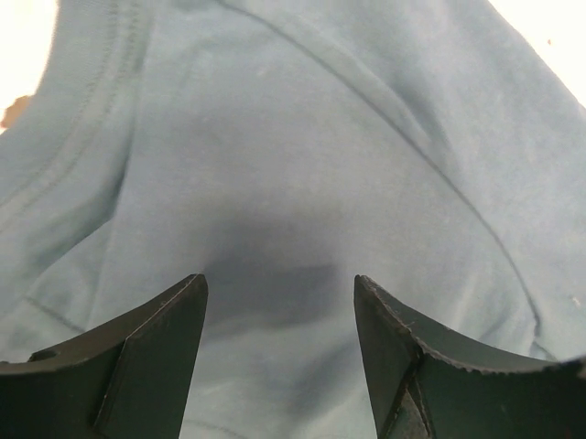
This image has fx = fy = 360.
Of the two, point column 161, row 339 and the cloth @ column 302, row 137, which one is farther back? Answer in JSON.
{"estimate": "cloth @ column 302, row 137"}

camera to point column 126, row 307 distance pls
(in centimetres) Answer in JSON.
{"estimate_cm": 16.0}

How far does the camera sit from point column 199, row 158 in centimetres? Answer in JSON.
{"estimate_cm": 15.4}

What's the 3D distance the cloth @ column 302, row 137 to point column 418, row 42 in centimetres? Answer in JSON.
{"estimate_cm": 7.0}

How far away does point column 418, row 42 sit from the point where this was shot in centimetres? Answer in JSON.
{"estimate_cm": 16.3}

